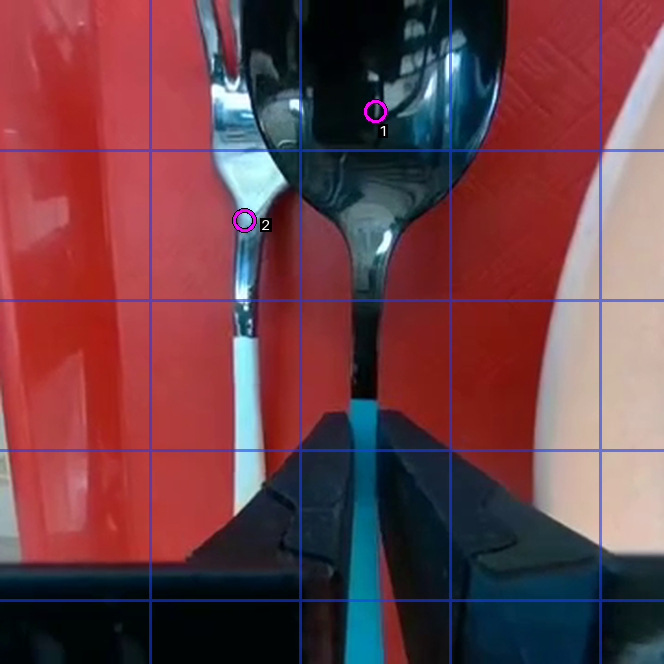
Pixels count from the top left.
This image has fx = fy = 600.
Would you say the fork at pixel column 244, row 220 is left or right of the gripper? The fork at pixel column 244, row 220 lies to the gripper's left.
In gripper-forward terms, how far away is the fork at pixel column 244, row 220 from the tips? In the gripper's forward direction, the gap from the tips to the fork at pixel column 244, row 220 measures 1.3 inches.
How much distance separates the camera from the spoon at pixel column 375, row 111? The spoon at pixel column 375, row 111 lies at roughly 3.6 inches from the camera.
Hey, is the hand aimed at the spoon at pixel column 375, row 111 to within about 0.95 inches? no
